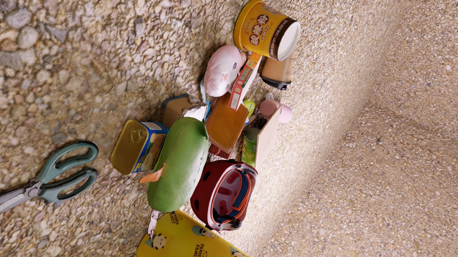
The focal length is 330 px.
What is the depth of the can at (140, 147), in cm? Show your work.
Edge pixels: (149, 121), (126, 175)
Physical size parallel to the image plane ≈ 11.2 cm
Size in pixels = sqrt((149 - 126)^2 + (175 - 121)^2) = 59 px
Distance from the camera = focal length * physical size / size in pixels = 330 * 11.2 / 59 = 62.6 cm
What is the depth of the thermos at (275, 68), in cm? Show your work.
Edge pixels: (294, 49), (264, 81)
Physical size parallel to the image plane ≈ 12.5 cm
Size in pixels = sqrt((294 - 264)^2 + (81 - 49)^2) = 44 px
Distance from the camera = focal length * physical size / size in pixels = 330 * 12.5 / 44 = 93.8 cm
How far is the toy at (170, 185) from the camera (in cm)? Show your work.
Edge pixels: (206, 131), (147, 230)
Physical size parallel to the image plane ≈ 22.5 cm
Size in pixels = sqrt((206 - 147)^2 + (230 - 131)^2) = 115 px
Distance from the camera = focal length * physical size / size in pixels = 330 * 22.5 / 115 = 64.6 cm
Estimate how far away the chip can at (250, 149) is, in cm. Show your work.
Edge pixels: (253, 127), (247, 164)
Physical size parallel to the image plane ≈ 13.0 cm
Size in pixels = sqrt((253 - 247)^2 + (164 - 127)^2) = 37 px
Distance from the camera = focal length * physical size / size in pixels = 330 * 13.0 / 37 = 115.9 cm
